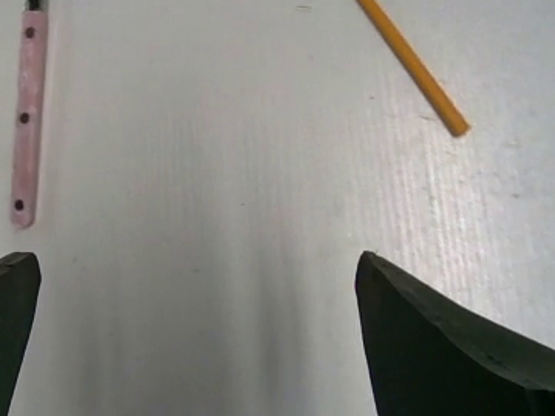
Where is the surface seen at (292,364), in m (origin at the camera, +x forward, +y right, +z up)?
(0.301, 0.007, -0.077)

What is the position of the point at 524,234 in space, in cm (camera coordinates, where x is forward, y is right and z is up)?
(29.6, 11.6, -1.2)

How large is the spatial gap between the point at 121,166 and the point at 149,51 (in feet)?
0.20

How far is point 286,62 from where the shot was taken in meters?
0.31

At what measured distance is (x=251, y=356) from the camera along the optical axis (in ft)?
0.99

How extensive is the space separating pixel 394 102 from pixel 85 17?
0.558 ft

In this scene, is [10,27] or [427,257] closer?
[427,257]

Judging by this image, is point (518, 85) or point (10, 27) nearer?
point (518, 85)

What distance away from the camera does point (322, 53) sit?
1.012 feet

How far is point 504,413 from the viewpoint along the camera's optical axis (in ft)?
0.25

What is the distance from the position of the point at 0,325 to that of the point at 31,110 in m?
0.22

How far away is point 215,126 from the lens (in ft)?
1.02

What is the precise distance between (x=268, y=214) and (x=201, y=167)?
42mm

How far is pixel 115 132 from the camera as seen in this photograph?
1.031ft

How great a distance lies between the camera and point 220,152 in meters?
0.31

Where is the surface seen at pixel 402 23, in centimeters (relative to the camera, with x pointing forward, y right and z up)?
(30.6, 6.2, 9.2)

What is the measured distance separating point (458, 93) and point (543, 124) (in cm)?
4.2

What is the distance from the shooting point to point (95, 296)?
1.018ft

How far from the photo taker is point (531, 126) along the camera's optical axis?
299mm

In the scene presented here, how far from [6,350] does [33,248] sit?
0.20 metres
